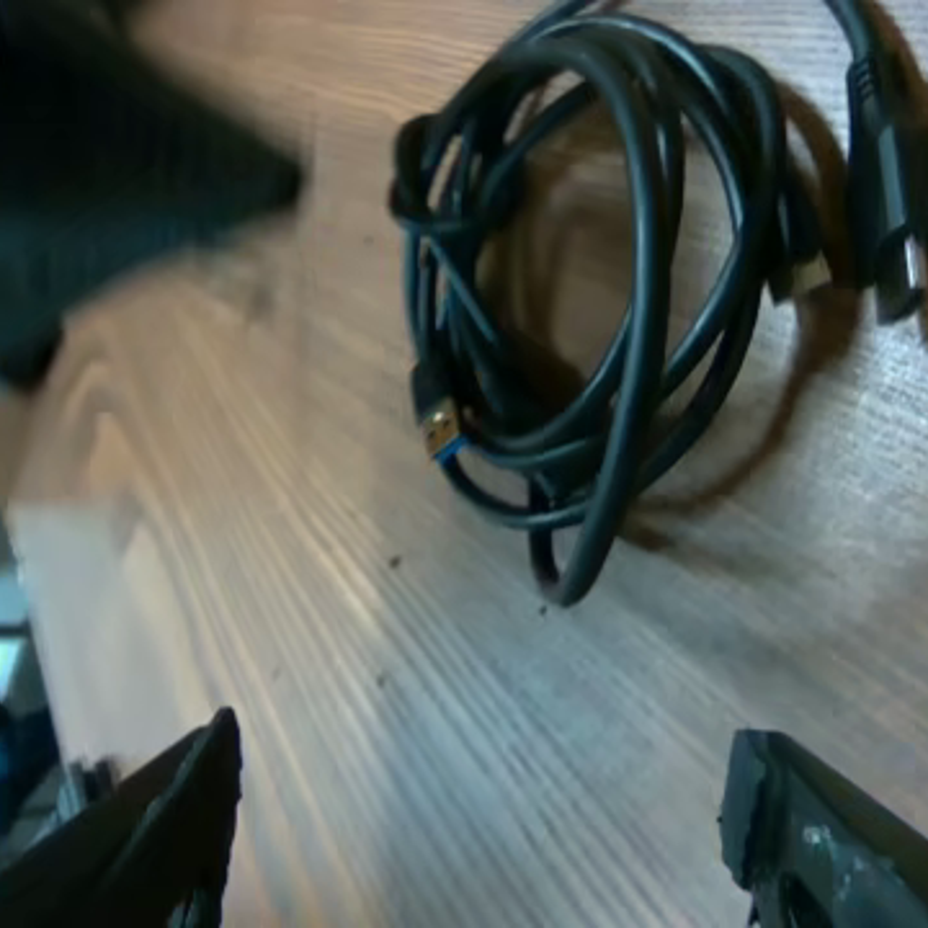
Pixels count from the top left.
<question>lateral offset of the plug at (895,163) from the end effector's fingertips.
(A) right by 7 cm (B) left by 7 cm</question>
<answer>(A)</answer>
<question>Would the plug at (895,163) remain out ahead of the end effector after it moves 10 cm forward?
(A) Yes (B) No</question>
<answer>(B)</answer>
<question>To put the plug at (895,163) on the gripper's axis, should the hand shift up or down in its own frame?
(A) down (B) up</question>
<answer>(B)</answer>
